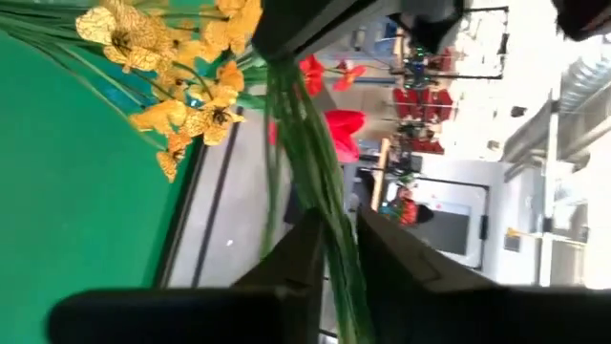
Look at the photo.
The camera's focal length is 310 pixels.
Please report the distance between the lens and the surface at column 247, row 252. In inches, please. Looks like 99.8 in.
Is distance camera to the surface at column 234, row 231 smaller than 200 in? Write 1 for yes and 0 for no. 1
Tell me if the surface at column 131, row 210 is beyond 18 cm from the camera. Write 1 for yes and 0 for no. 1
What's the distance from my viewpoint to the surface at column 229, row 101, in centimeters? Approximately 17.8 cm.
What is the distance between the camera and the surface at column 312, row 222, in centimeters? The camera is 8.8 cm from the surface at column 312, row 222.
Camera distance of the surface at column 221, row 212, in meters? Looks like 2.134 m.
